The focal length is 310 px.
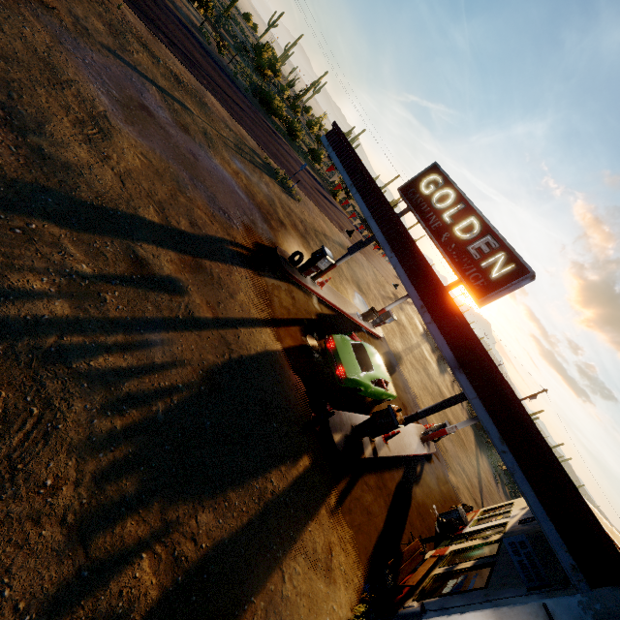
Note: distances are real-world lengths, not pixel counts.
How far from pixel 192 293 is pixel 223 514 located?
462 cm

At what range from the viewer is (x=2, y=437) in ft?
11.5

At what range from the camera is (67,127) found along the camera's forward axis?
22.5ft

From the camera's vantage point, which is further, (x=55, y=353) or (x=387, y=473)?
(x=387, y=473)

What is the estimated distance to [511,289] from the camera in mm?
8484

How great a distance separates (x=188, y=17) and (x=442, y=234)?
25.8 meters

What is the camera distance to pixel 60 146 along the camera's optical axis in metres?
6.38

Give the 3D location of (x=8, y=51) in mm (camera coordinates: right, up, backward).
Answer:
(-6445, 5514, -6621)

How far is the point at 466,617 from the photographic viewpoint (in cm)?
519

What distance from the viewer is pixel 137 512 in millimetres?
4172

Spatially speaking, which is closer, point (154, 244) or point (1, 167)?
point (1, 167)

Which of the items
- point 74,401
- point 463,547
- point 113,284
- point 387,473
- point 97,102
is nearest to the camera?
point 74,401

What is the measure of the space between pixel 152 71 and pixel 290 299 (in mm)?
10535

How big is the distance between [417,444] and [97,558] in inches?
552

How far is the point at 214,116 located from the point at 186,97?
190cm

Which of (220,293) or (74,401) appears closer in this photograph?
(74,401)

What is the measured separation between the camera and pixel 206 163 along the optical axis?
12.1m

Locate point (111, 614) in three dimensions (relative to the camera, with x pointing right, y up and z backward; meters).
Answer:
(-2.19, -3.37, -3.43)

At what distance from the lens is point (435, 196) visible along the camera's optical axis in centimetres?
1049

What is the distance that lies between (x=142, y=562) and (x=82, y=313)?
3.64 m

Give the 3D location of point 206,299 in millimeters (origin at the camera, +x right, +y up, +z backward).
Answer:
(-2569, 253, -7719)

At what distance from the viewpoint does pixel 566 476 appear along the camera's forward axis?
5.03 meters

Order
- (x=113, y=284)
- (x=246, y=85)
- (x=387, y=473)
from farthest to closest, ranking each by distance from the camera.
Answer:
(x=246, y=85) > (x=387, y=473) > (x=113, y=284)
